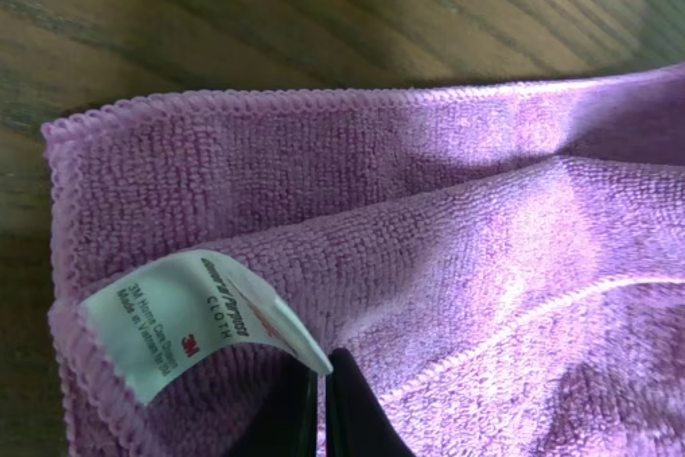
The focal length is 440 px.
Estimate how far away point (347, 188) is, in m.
0.104
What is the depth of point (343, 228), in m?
0.096
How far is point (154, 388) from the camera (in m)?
0.080
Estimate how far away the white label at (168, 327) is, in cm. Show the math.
Actual size ~ 3.4 cm
Opposite edges: (96, 339), (289, 308)
Size in pixels = sqrt((289 - 96)**2 + (339 - 308)**2) = 195 px
Distance from the camera = focal length * actual size / size in pixels = 440 * 3.4 / 195 = 7.7 cm
